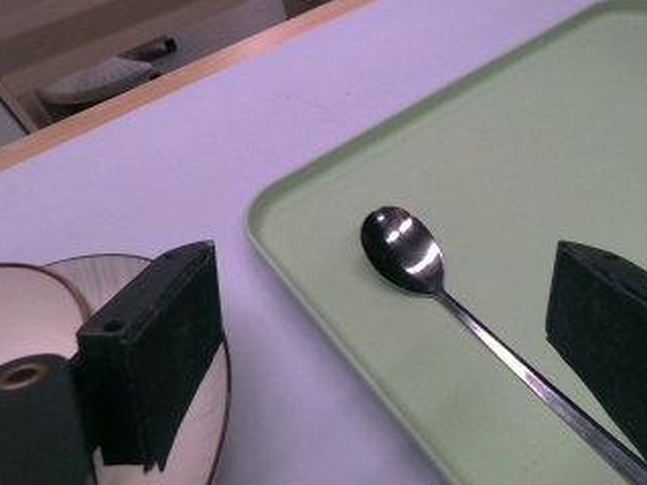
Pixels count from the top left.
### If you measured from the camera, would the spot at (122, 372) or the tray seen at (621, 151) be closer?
the spot at (122, 372)

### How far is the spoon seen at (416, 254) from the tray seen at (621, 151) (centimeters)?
about 14.5 cm

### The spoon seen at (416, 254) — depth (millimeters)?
about 218 mm

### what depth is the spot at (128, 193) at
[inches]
about 12.3 in

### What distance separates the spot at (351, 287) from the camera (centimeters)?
about 22.1 cm

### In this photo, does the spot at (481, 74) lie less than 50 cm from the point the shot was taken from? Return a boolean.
true

